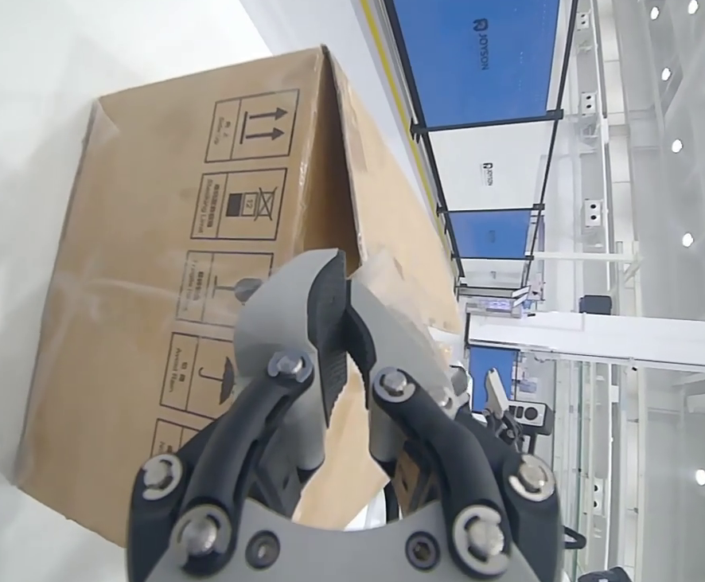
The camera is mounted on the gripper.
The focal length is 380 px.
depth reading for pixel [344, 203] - 19 centimeters
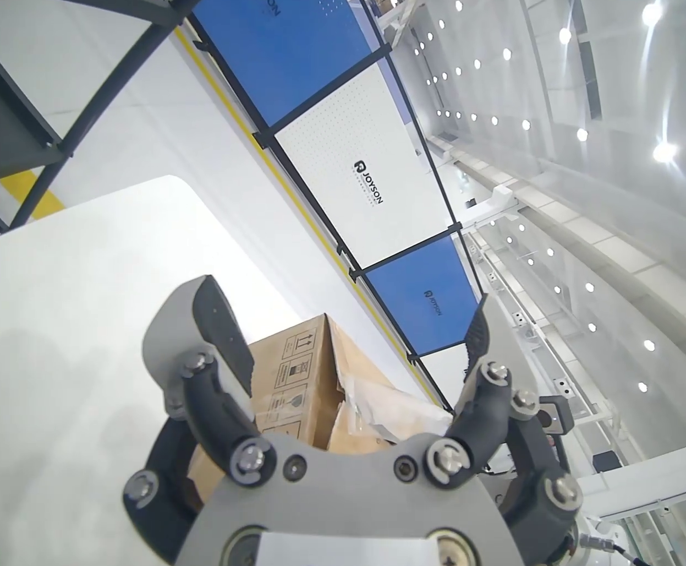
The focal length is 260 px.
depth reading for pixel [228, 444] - 7 centimeters
